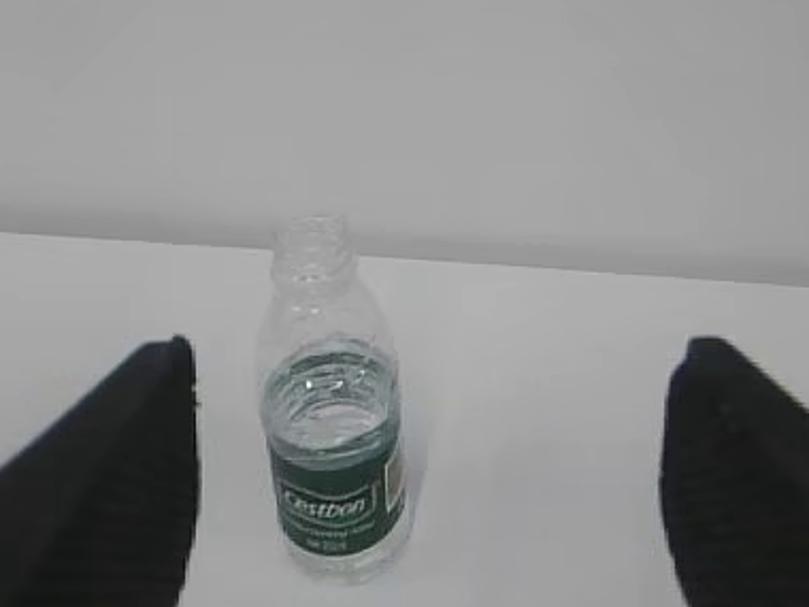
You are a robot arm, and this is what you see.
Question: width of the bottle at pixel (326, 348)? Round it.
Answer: Close to 6 cm.

